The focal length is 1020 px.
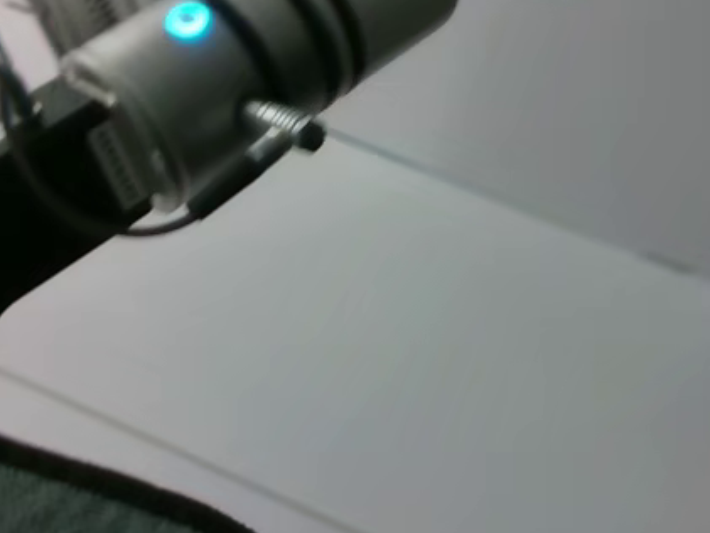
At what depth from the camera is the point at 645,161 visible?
777 mm

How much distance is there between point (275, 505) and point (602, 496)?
0.205m

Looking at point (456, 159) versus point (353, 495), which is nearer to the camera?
point (353, 495)

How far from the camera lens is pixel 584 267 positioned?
0.794 meters

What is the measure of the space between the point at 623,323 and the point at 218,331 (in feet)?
0.972

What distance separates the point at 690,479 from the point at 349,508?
22.4 cm

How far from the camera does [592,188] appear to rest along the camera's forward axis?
80.7cm

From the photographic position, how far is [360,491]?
614 millimetres

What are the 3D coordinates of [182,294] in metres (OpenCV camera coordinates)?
(-0.119, 0.019, 0.713)

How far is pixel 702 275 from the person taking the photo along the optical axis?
81.5cm

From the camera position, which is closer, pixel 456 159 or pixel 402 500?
pixel 402 500

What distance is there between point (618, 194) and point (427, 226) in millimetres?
149

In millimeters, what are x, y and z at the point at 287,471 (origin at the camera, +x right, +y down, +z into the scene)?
(-41, 124, 617)

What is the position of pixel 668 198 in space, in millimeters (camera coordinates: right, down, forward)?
(239, -52, 787)

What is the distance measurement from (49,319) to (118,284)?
5.5 centimetres

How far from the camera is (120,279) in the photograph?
713 mm

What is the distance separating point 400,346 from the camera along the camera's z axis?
0.706 m

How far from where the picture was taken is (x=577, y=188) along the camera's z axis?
812 mm

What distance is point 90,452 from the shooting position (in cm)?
60.6

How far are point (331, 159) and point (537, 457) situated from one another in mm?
320
